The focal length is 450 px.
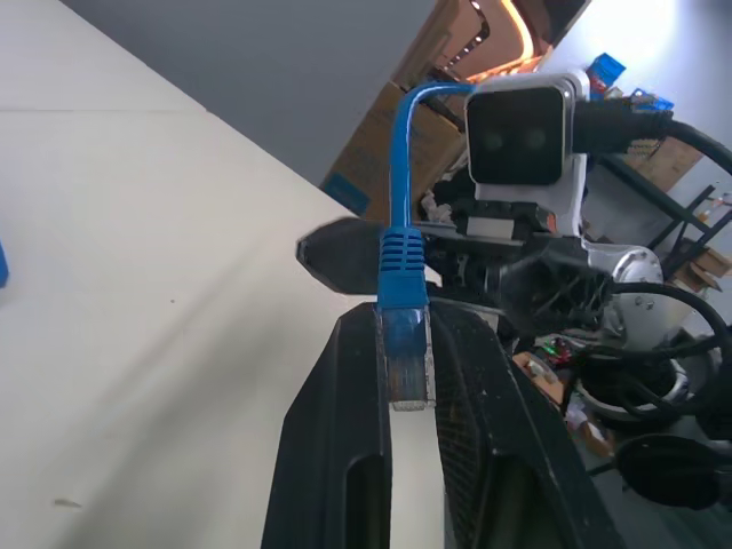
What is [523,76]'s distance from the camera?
18.1 centimetres

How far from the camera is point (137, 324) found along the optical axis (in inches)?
9.33

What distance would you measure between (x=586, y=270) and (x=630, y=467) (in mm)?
178

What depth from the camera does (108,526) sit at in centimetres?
15.6

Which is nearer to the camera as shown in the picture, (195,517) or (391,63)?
(195,517)

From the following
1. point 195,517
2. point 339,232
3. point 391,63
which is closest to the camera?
point 339,232

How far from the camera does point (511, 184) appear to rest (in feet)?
0.630

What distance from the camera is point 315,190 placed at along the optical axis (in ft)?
1.995

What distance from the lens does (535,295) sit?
0.564 ft

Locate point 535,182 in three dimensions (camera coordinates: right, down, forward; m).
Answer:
(0.071, -0.039, 0.186)

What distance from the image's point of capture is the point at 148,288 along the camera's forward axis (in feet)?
0.863

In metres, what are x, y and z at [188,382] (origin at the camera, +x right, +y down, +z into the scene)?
(-0.090, 0.054, 0.227)

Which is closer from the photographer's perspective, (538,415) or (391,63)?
(538,415)

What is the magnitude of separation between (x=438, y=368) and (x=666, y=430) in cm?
26.6

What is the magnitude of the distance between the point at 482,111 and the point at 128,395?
196 millimetres

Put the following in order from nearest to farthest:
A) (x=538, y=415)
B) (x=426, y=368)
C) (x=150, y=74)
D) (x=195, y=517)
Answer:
(x=538, y=415) → (x=426, y=368) → (x=195, y=517) → (x=150, y=74)

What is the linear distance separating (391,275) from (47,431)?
0.506 feet

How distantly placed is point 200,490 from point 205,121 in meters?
0.491

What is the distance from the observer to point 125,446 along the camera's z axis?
18.2 cm

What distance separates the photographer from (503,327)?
0.539 feet

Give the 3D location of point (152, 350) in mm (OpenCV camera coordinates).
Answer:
(-109, 38, 229)

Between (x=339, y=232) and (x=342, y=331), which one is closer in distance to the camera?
(x=342, y=331)

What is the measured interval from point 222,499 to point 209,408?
47 mm
